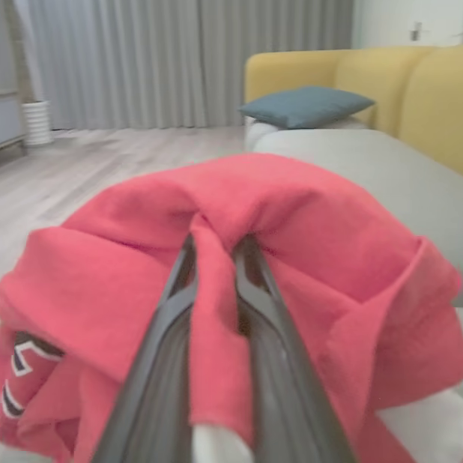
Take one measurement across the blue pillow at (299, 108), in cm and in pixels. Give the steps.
Real span ≈ 51.5 cm
Edge pixels: (255, 118), (362, 96)
Span in pixels = √((362 − 255)² + (118 − 96)²) = 109 px
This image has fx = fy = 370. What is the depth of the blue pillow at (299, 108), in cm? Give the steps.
Distance from the camera = focal length × real span / span in pixels = 370 × 51.5 / 109 = 174.8 cm
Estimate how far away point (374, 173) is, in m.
0.958
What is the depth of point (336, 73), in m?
2.560
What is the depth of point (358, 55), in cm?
221.9
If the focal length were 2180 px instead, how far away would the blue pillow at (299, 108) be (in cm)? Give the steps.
Distance from the camera = focal length × real span / span in pixels = 2180 × 51.5 / 109 = 1030.0 cm
